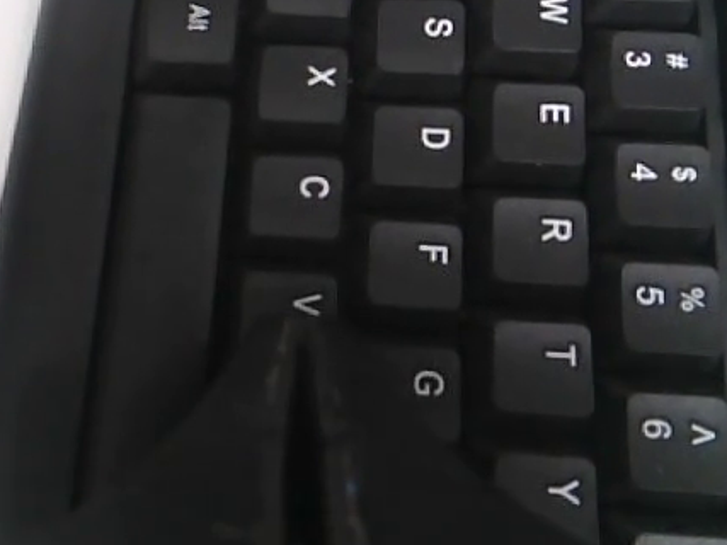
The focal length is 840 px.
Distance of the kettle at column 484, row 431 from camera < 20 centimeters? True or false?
No kettle in this image.

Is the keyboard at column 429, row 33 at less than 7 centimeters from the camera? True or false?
False.

